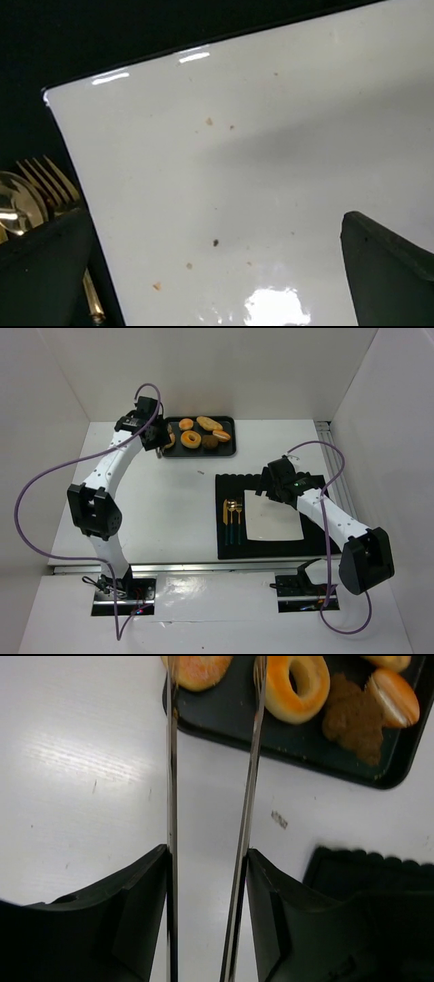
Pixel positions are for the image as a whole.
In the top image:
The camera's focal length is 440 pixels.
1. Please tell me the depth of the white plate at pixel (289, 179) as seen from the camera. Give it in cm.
22.4 cm
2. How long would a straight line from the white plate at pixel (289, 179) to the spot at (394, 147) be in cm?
5.4 cm
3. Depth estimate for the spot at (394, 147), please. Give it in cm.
20.8 cm
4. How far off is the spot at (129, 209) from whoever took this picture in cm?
24.2 cm
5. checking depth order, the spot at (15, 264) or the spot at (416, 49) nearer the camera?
The spot at (15, 264)
